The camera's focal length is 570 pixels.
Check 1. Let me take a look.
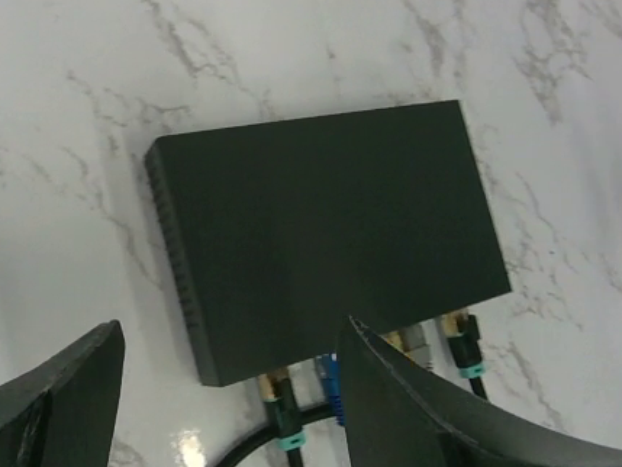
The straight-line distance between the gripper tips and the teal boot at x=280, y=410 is 9.6 centimetres.
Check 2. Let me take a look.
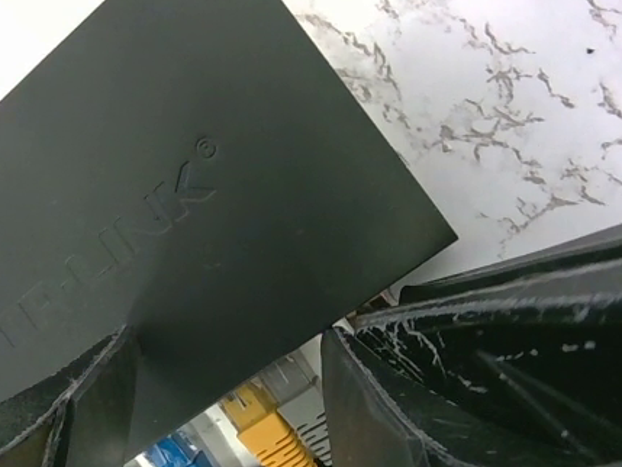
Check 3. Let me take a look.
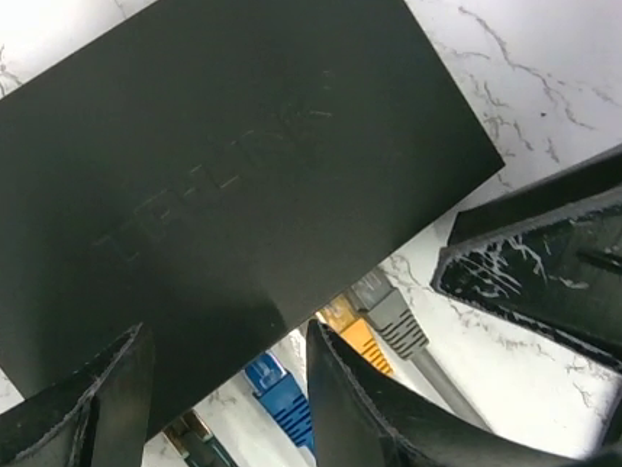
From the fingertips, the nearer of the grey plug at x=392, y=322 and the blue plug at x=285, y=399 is the blue plug.
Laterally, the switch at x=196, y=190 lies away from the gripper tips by 0.9 centimetres left.
